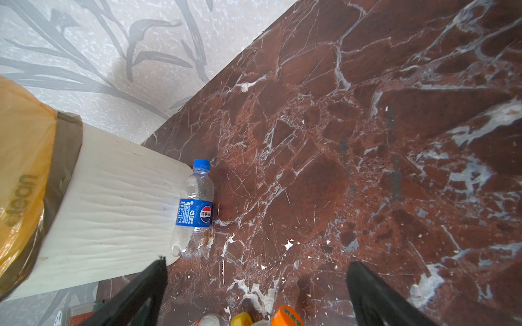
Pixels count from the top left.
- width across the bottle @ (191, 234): 5.4 cm
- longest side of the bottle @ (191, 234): 18.5 cm
